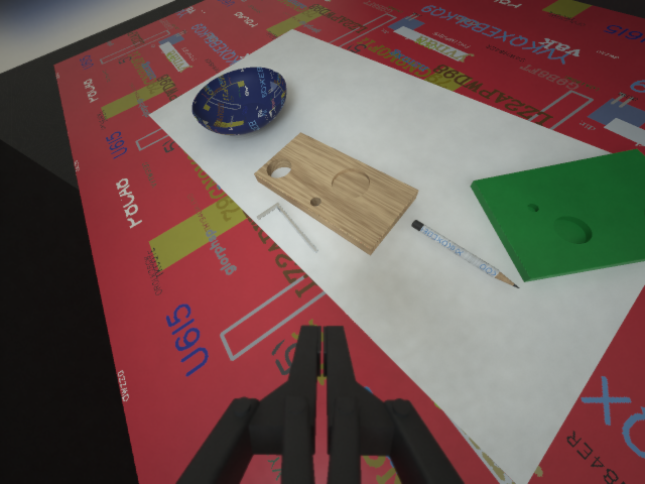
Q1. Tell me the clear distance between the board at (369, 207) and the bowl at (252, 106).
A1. Roughly 4 cm

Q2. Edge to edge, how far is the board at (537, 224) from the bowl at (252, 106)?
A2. Roughly 26 cm

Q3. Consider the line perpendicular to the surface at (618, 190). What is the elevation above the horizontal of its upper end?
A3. Roughly 90 degrees

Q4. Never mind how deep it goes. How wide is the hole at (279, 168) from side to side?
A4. Roughly 3 cm

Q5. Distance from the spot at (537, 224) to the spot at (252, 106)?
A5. Roughly 41 cm

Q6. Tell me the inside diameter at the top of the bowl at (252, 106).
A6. Roughly 14 cm

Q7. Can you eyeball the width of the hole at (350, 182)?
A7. Roughly 4 cm

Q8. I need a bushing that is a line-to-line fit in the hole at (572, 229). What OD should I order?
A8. Roughly 3 cm

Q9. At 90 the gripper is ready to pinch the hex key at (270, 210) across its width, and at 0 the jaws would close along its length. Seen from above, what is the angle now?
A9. Roughly 53 degrees

